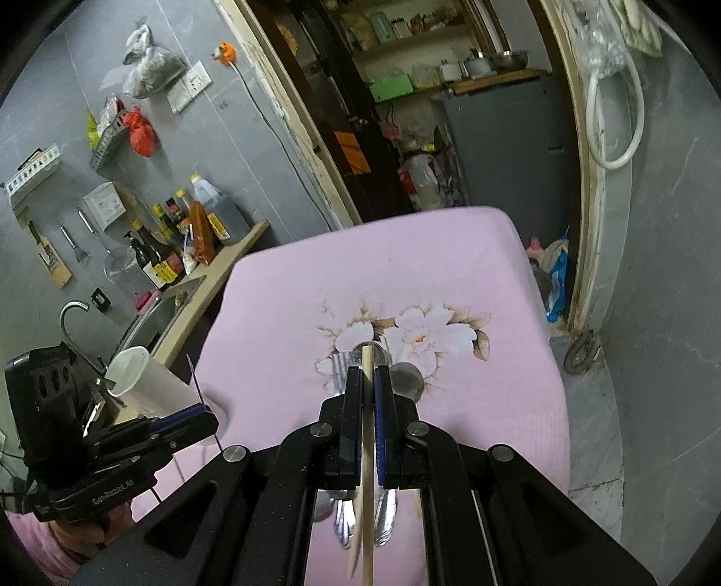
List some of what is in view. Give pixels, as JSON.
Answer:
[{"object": "chopstick", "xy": [368, 451]}]

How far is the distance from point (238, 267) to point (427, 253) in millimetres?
357

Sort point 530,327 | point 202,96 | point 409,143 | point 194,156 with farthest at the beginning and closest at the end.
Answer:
point 409,143
point 194,156
point 202,96
point 530,327

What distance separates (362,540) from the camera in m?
0.08

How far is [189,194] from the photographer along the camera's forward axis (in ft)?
2.49

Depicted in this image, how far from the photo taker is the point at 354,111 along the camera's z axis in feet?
3.94

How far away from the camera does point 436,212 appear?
15.70 inches

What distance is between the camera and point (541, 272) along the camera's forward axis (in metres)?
0.96

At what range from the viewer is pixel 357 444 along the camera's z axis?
0.07 meters

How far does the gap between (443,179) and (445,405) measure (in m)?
1.57

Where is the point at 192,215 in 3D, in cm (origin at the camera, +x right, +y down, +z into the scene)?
(-51.1, -26.6, 68.8)

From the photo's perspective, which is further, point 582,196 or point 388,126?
point 388,126

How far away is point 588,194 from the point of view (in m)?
0.52

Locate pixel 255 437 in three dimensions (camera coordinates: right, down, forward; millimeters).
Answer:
(-117, 146, 262)

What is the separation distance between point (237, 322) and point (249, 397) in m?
0.16

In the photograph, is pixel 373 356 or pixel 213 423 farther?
pixel 213 423

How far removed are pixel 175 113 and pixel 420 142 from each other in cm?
155.2

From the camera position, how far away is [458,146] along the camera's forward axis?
82.1 centimetres
